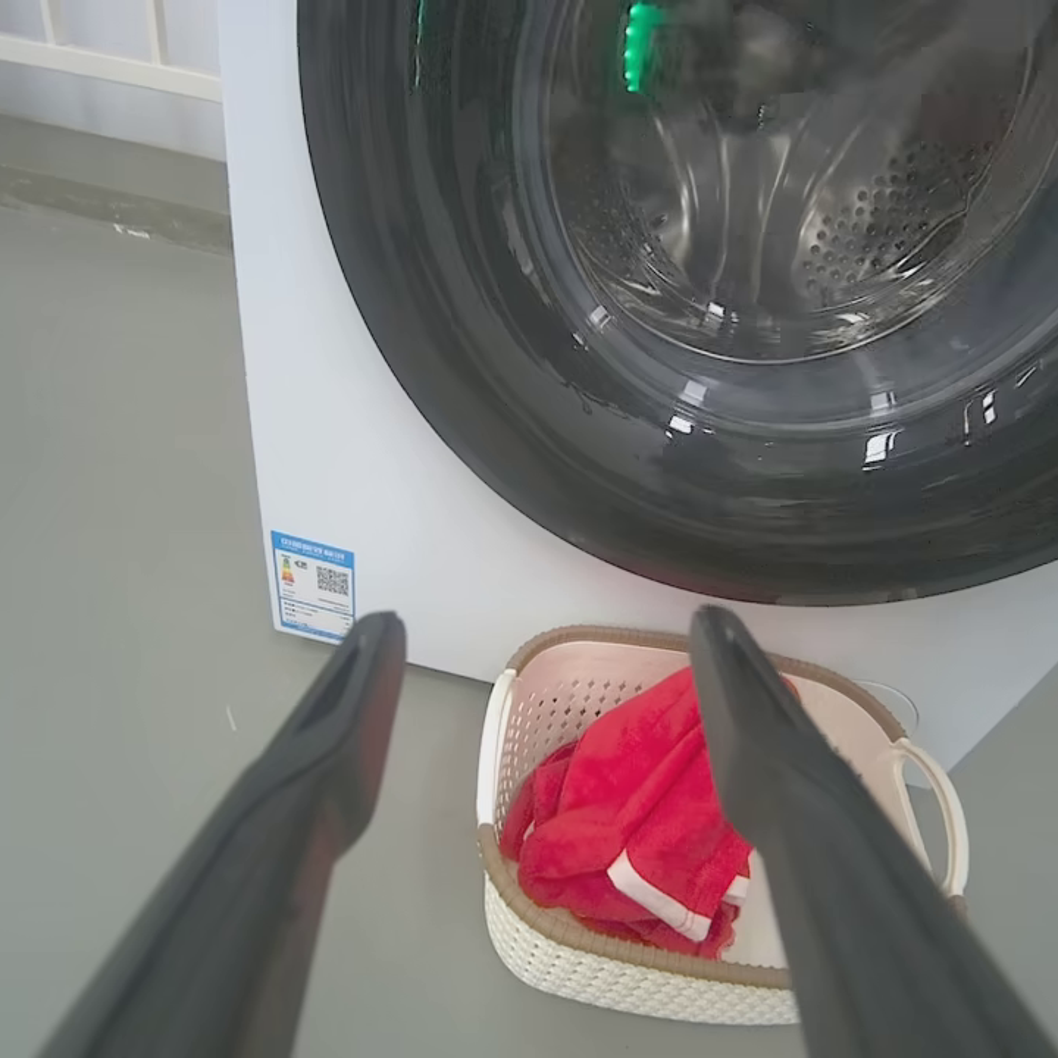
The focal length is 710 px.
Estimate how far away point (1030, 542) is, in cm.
42.5
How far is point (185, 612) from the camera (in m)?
0.610
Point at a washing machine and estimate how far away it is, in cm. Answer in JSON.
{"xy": [666, 291], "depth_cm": 44.9}
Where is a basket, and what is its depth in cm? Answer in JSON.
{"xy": [581, 670], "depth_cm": 54.7}
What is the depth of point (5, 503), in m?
0.639
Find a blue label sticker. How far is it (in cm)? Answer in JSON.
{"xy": [313, 567], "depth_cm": 58.6}
